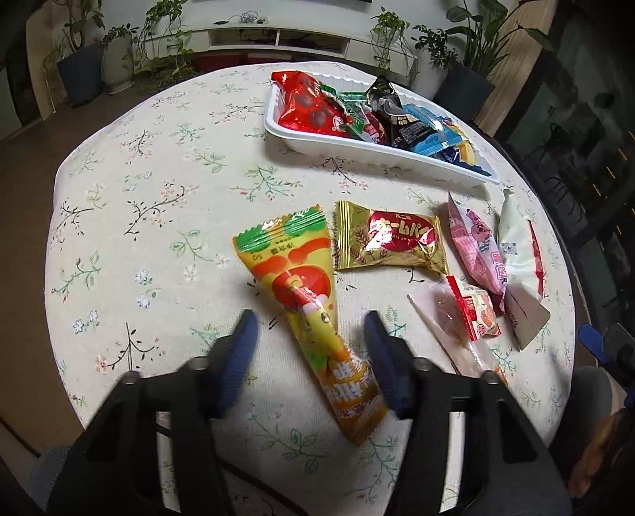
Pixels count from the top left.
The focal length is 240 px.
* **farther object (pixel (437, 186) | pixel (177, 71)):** Pixel (177, 71)
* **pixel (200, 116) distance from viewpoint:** 232 mm
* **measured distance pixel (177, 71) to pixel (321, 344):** 1988 mm
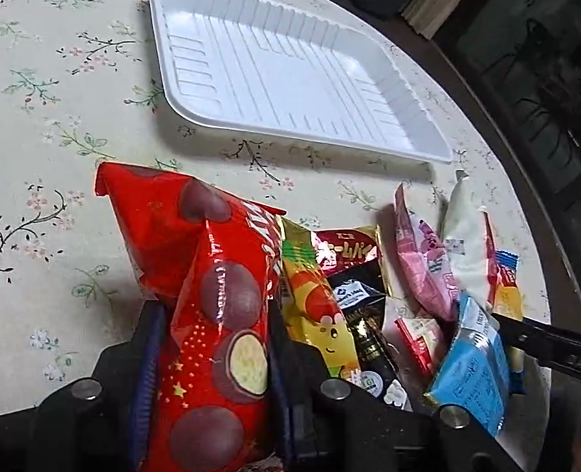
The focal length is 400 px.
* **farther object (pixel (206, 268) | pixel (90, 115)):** Pixel (90, 115)
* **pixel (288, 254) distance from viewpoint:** 190 mm
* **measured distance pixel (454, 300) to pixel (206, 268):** 218 mm
